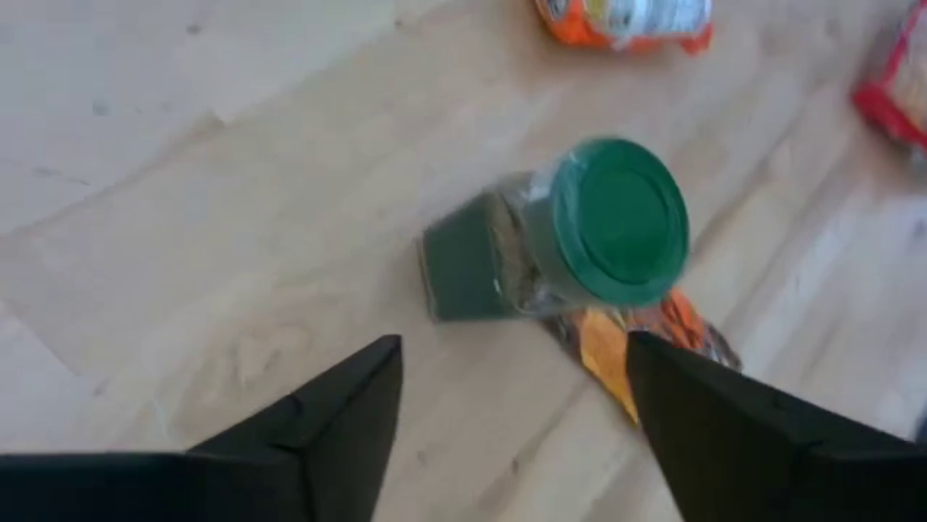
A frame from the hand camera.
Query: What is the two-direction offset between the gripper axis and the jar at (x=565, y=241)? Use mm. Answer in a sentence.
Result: Aligning the claw with the jar at (x=565, y=241) in gripper coordinates takes 13 mm right and 23 mm up.
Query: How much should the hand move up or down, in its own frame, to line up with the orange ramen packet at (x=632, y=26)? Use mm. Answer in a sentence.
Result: For the arm to point straight at the orange ramen packet at (x=632, y=26), its up/down shift in the end effector's frame is 89 mm up.
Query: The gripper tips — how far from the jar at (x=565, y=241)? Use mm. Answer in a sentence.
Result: Right now, the jar at (x=565, y=241) is 28 mm from the gripper tips.
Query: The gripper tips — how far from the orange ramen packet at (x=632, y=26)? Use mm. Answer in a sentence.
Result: Right now, the orange ramen packet at (x=632, y=26) is 209 mm from the gripper tips.
